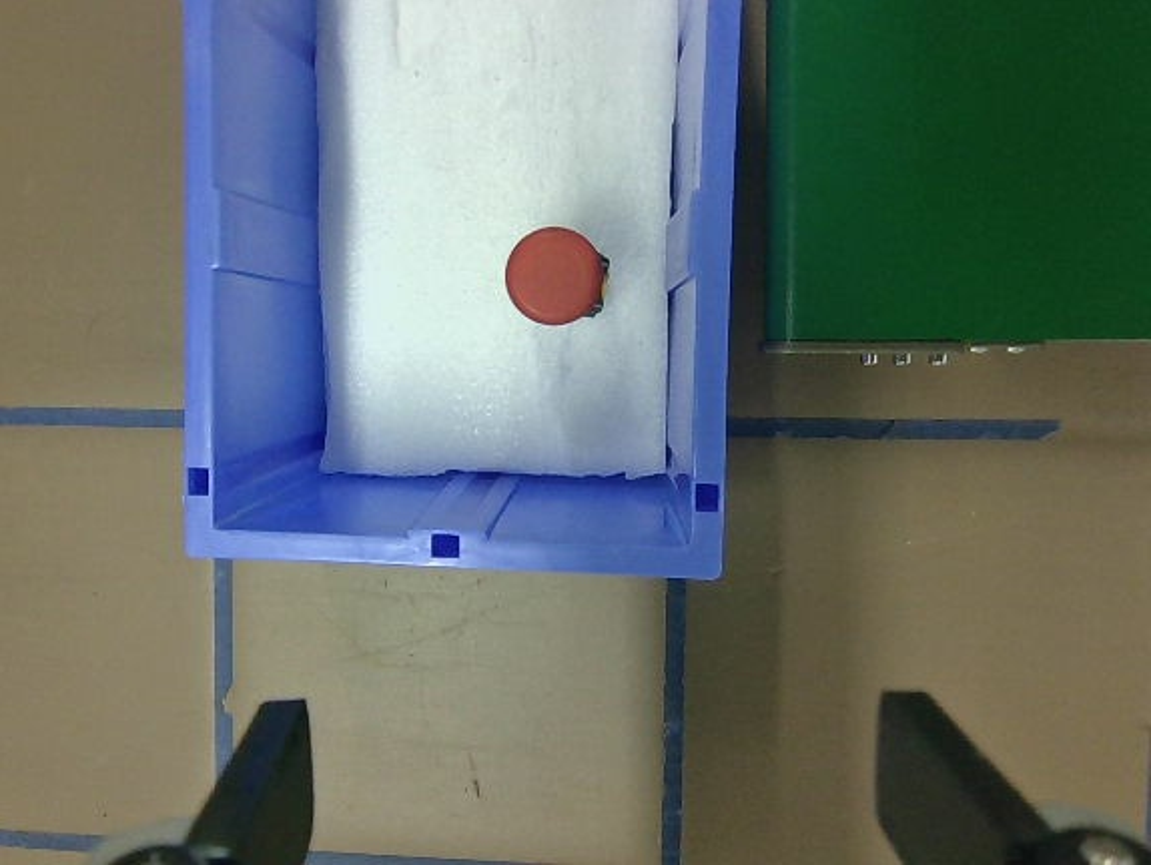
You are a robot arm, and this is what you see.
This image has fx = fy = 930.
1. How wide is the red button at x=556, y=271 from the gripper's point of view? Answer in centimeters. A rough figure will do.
4 centimeters.
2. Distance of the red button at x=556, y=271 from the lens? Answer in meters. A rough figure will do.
0.36 meters.
